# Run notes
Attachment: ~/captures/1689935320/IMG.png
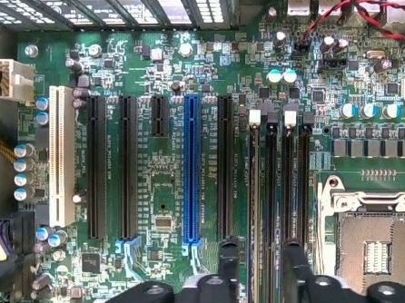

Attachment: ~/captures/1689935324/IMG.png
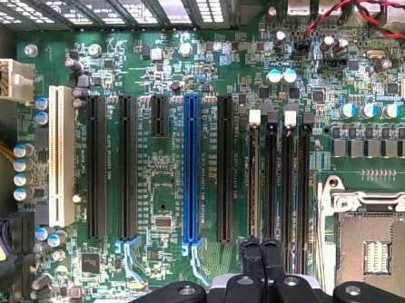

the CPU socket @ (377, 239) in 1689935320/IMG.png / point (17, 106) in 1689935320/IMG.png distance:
9.7 inches
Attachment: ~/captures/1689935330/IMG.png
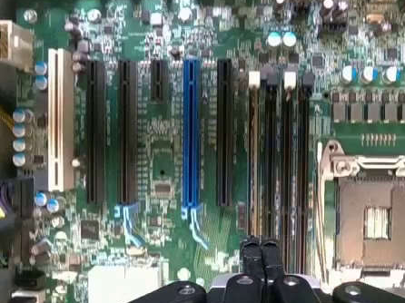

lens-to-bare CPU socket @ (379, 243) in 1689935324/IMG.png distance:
8.4 inches
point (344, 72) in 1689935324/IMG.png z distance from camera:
8.5 inches
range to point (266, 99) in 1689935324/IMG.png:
8.7 inches
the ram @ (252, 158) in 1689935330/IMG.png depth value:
8.7 inches
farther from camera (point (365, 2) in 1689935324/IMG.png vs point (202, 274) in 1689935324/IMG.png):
point (202, 274) in 1689935324/IMG.png
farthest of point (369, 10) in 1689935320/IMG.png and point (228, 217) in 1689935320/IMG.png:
point (228, 217) in 1689935320/IMG.png
